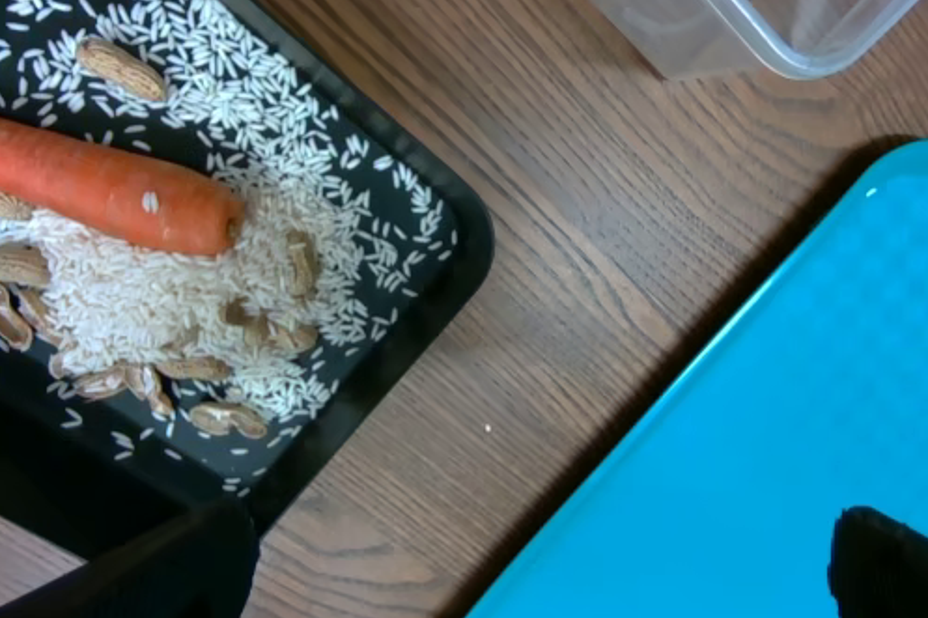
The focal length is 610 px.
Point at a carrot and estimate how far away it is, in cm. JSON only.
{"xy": [98, 183], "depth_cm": 19.6}
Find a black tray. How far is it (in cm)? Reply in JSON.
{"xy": [84, 499], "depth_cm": 22.6}
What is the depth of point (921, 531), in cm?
32.8
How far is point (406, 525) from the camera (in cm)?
27.5
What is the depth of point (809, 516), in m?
0.31
